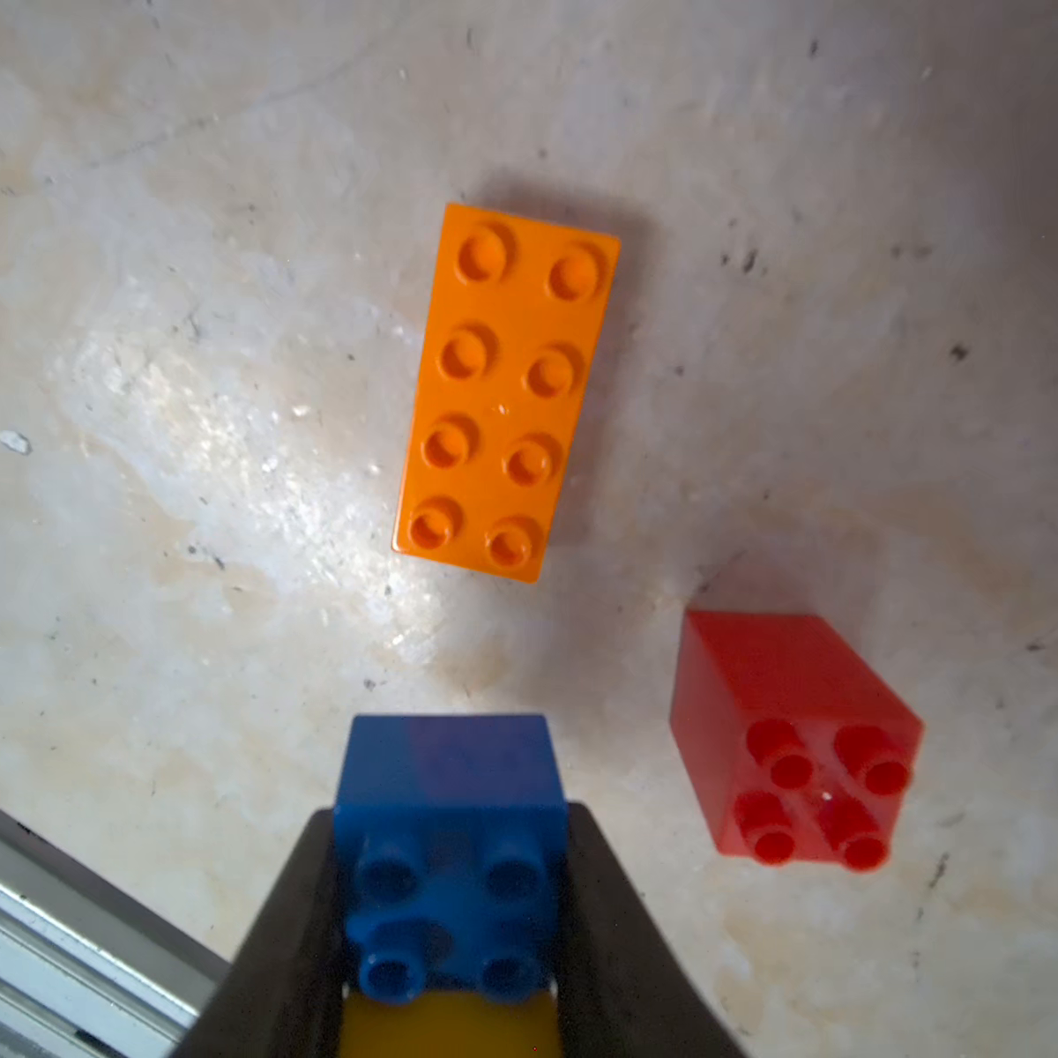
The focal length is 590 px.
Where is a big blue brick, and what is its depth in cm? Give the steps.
Pixel: (452, 809)
Edges: (338, 859), (563, 859)
Apparent size = 563 - 338 = 225 px
Real size ~ 3.0 cm
Distance = focal length * real size / apparent size = 590 * 3.0 / 225 = 7.9 cm
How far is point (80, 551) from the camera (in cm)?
15.4
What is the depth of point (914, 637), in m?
0.14
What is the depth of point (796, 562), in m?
0.14
